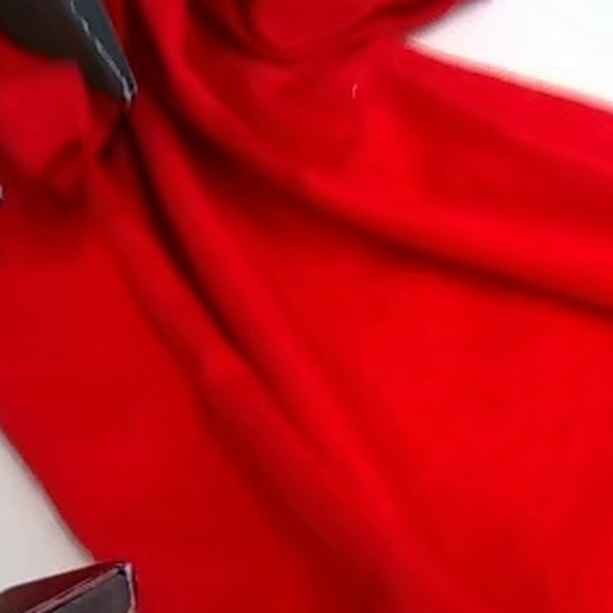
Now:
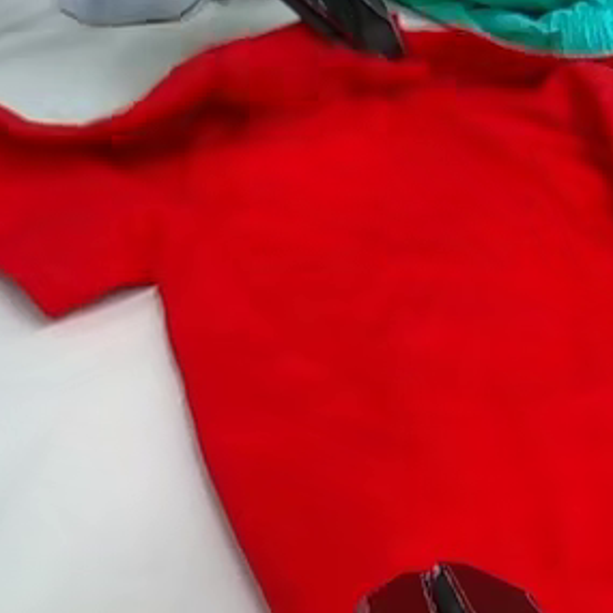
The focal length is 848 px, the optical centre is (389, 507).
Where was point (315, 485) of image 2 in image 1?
out of view
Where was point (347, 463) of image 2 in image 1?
out of view
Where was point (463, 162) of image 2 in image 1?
out of view
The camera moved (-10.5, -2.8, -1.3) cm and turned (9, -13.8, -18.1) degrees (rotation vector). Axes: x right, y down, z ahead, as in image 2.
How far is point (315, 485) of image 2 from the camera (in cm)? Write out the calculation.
Match in image 1: out of view, so can't triangulate
Depth by eye ~ 19.9 cm
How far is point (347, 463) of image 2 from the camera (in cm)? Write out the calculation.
Match in image 1: out of view, so can't triangulate
Depth by eye ~ 20.5 cm
